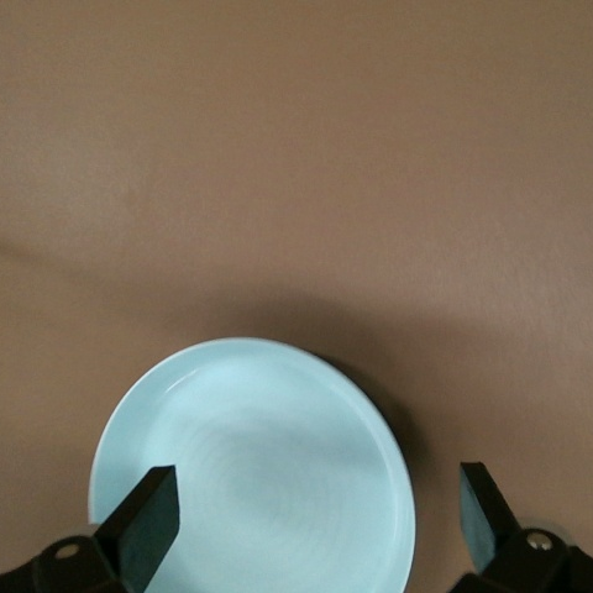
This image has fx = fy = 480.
In the left-right direction, the plate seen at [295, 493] is displaced from the claw by 19 mm to the left.
Looking through the wrist camera, the vertical separation between the gripper's forward line and the plate is 61 mm down.
